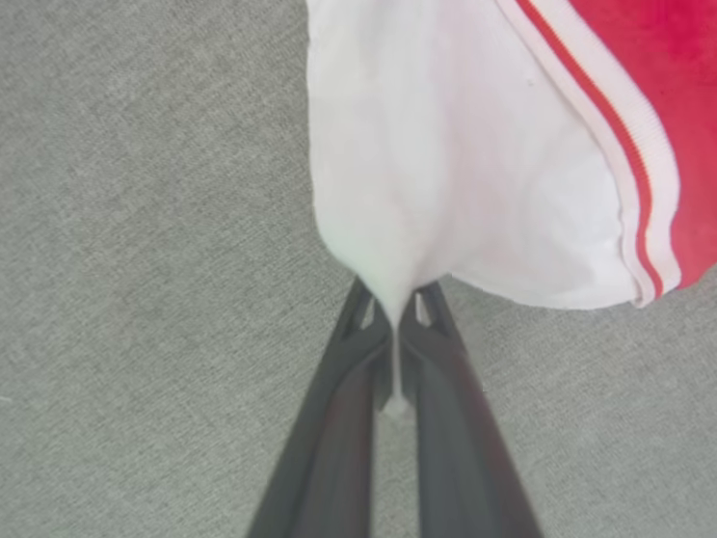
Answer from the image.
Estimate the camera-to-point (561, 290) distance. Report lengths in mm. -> 155
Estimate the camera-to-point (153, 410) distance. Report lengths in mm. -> 187
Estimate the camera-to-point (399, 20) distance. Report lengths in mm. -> 139
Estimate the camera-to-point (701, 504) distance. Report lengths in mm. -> 186
